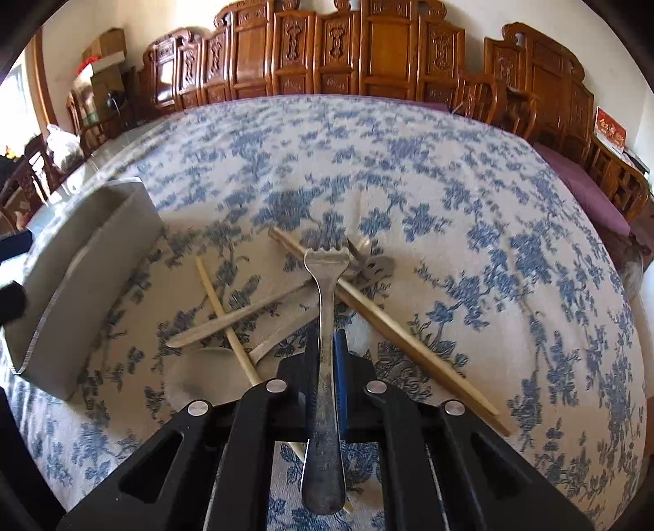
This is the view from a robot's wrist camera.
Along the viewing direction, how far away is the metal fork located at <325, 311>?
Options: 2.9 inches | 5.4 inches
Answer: 5.4 inches
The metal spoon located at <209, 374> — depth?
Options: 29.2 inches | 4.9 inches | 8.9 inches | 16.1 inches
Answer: 4.9 inches
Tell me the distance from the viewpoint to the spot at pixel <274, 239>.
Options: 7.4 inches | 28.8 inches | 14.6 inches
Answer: 7.4 inches
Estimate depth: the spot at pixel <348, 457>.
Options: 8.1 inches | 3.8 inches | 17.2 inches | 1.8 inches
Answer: 3.8 inches
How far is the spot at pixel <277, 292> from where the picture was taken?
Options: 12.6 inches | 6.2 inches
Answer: 6.2 inches
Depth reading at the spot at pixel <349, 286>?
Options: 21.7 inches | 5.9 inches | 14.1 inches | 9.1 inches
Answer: 5.9 inches
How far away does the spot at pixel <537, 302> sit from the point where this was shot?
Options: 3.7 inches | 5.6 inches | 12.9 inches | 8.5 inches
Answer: 5.6 inches
